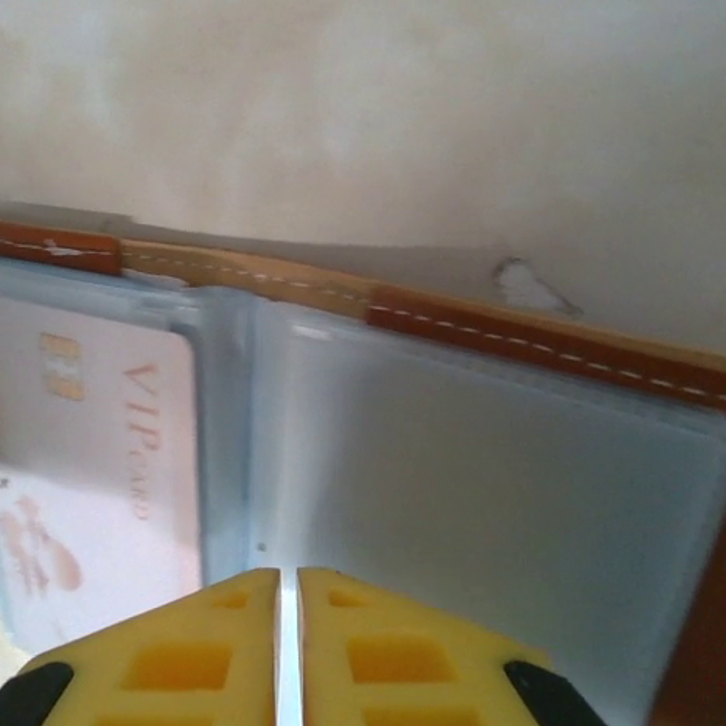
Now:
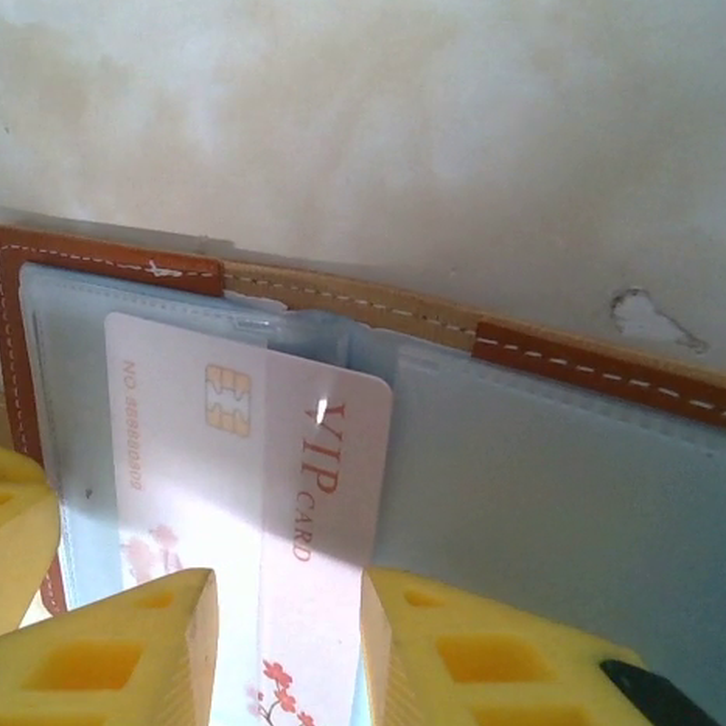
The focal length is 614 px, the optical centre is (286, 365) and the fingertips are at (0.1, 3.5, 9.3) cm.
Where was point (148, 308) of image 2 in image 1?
[50, 289]
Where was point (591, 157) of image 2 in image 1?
[468, 129]
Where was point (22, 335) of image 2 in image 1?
out of view
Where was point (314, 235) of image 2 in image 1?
[212, 210]
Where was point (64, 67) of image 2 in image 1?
out of view
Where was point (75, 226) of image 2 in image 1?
out of view
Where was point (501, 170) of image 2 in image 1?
[386, 143]
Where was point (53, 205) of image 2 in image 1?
out of view
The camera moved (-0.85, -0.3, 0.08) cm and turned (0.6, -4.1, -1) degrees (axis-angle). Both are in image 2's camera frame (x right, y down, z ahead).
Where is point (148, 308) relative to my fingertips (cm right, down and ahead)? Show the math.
In image 1: (50, 289)
Lens distortion: small
Without the rotation = (50, 289) rotated by (-0.6, 4.1, 1) degrees = (101, 294)
Parallax in x = 101 - 148 = -47 px
Pixels from centre = 101 - 286 = -185 px
Depth = (focal length × move right - pixels from centre × move ahead) / parallax = (614 × (-0.85) - (-185) × 0.08) / (-47) = (-521.9 - (-14.8)) / (-47) = -507.1 / (-47) = 10.8 cm
Right of the camera = (x - centre x) × depth / focal length = (148 - 286) × 10.8 / 614 = -2.4 cm
Down from the camera = (y - centre y) × depth / focal length = (308 - 365) × 10.8 / 614 = -1.0 cm
Offset = (right, down, depth) - fingertips = (-2.4, -1.0, 10.8) - (0.1, 3.5, 9.3) = (-2.5, -4.5, 1.5) cm
If I closed now, would that point be between the fingertips? no
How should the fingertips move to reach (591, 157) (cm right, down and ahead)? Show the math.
In image 1: (468, 129)
Lens distortion: small
Without the rotation = (468, 129) rotated by (-0.6, 4.1, 1) degrees = (520, 134)
Parallax in x = 520 - 591 = -71 px
Pixels from centre = 520 - 286 = 234 px
Depth = (focal length × move right - pixels from centre × move ahead) / parallax = (614 × (-0.85) - 234 × 0.08) / (-71) = (-521.9 - 18.72) / (-71) = -540.62 / (-71) = 7.6 cm
Right of the camera = (x - centre x) × depth / focal length = (591 - 286) × 7.6 / 614 = 3.8 cm
Down from the camera = (y - centre y) × depth / focal length = (157 - 365) × 7.6 / 614 = -2.6 cm
Offset = (right, down, depth) - fingertips = (3.8, -2.6, 7.6) - (0.1, 3.5, 9.3) = (3.7, -6.1, -1.7) cm
If I closed now, would that point be between the fingertips? no
